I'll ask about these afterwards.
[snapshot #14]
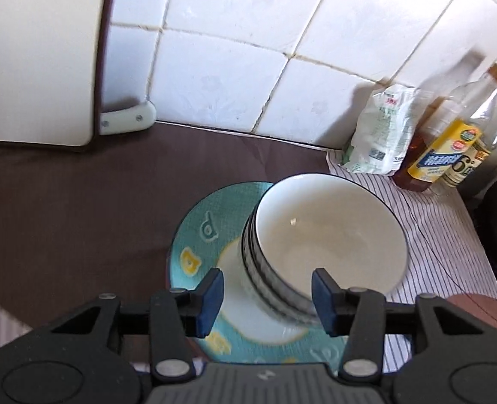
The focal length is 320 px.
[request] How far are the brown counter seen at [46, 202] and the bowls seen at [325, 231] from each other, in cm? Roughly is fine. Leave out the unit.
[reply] 27
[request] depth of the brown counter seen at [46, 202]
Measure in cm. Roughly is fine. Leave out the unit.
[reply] 28
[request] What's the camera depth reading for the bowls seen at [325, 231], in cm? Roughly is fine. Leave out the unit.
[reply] 25
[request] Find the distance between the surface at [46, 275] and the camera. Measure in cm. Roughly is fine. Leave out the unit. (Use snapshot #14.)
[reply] 24
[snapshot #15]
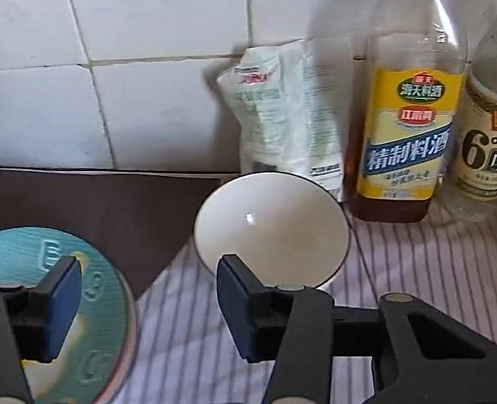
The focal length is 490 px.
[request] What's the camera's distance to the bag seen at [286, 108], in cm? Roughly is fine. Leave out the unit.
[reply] 41
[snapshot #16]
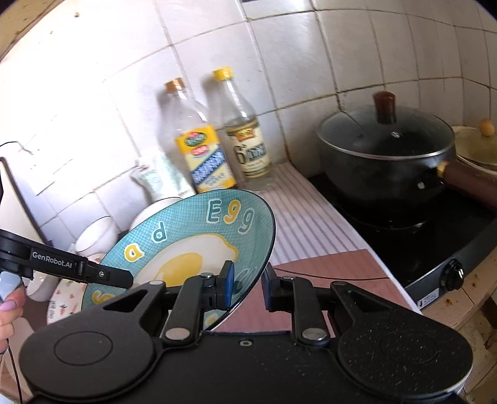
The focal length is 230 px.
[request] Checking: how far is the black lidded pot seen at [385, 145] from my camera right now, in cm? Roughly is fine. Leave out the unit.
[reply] 26
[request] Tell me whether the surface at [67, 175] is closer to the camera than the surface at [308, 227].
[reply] Nope
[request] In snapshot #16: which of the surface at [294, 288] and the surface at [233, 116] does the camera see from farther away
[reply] surface at [233, 116]
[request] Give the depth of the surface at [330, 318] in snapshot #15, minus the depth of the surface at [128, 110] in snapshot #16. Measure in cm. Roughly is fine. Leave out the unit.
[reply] -30
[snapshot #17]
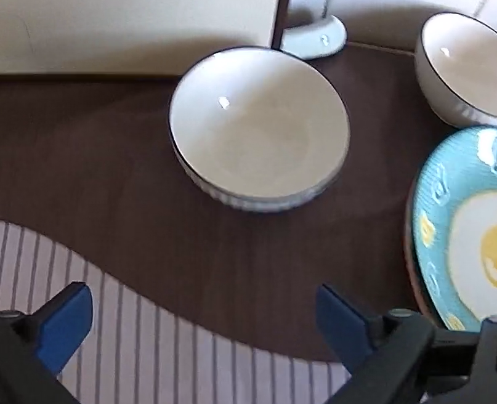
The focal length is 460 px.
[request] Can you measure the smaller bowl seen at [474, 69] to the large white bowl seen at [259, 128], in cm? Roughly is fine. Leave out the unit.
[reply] 22
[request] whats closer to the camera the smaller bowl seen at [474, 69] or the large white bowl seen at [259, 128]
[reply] large white bowl
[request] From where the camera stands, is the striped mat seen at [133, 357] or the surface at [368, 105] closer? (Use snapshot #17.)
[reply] striped mat seen at [133, 357]
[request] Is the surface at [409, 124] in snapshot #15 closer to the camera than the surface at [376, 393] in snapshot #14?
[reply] Nope
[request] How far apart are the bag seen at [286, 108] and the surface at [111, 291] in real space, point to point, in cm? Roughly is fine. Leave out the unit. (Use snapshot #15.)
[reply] 21
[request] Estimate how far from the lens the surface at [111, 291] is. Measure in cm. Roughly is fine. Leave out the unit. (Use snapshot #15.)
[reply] 36
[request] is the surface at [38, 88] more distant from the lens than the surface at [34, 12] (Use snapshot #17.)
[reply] Yep
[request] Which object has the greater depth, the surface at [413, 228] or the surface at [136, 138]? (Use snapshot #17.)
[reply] surface at [136, 138]
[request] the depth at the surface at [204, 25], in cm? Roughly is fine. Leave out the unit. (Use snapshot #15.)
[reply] 39
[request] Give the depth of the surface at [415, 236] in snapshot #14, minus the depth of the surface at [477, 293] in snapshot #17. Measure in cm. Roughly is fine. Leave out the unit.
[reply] 14
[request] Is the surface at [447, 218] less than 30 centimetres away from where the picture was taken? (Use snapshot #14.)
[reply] Nope
